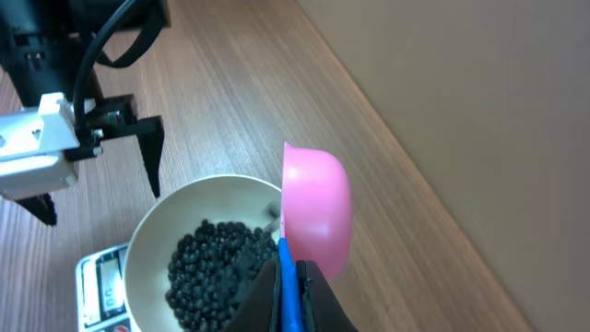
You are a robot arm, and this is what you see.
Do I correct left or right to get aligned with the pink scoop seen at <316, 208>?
right
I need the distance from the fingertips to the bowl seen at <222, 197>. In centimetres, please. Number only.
23.7
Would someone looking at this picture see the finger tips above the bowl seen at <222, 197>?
no
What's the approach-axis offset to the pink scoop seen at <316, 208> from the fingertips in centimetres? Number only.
3.6
